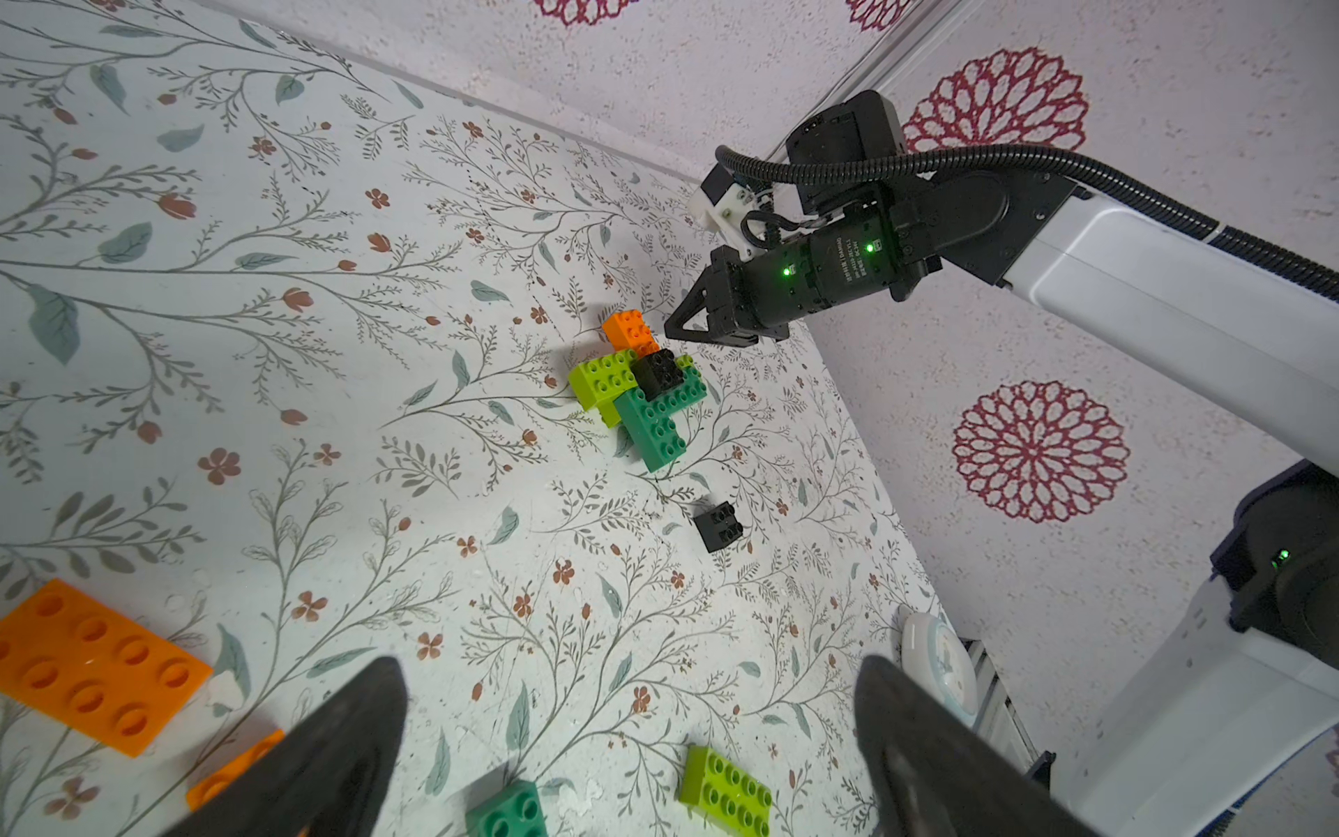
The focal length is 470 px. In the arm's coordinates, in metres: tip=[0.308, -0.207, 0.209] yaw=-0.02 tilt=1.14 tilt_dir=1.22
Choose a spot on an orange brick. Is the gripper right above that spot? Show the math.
Orange brick: at (86, 667)
Spot straight below the gripper: (399, 711)
Error right in the image ≈ -0.117 m
Error up in the image ≈ 0.011 m
Image right, in the arm's axes = (cos(yaw), sin(yaw)) = (cos(-0.02), sin(-0.02)) = (1.000, -0.020)
Image up, in the arm's axes = (-sin(yaw), cos(yaw)) = (0.020, 1.000)
Move = error right × image right + error up × image up = -0.117 × (1.000, -0.020) + 0.011 × (0.020, 1.000) = (-0.117, 0.013) m
New position = tip + move = (0.308, -0.207) + (-0.117, 0.013) = (0.191, -0.194) m
Distance to move = √((-0.117)² + 0.013²) = 0.118 m
Lined up (within 0.02 m)? 0.118 ≥ 0.02, so no
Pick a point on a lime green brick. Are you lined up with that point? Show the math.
Lime green brick: at (718, 789)
Spot straight below the gripper: (399, 711)
Error right in the image ≈ 0.202 m
Error up in the image ≈ -0.037 m
Image right, in the arm's axes = (cos(yaw), sin(yaw)) = (cos(-0.02), sin(-0.02)) = (1.000, -0.020)
Image up, in the arm's axes = (-sin(yaw), cos(yaw)) = (0.020, 1.000)
Move = error right × image right + error up × image up = 0.202 × (1.000, -0.020) + (-0.037) × (0.020, 1.000) = (0.201, -0.041) m
New position = tip + move = (0.308, -0.207) + (0.201, -0.041) = (0.509, -0.248) m
Distance to move = √(0.201² + (-0.041)²) = 0.205 m
Lined up (within 0.02 m)? 0.205 ≥ 0.02, so no
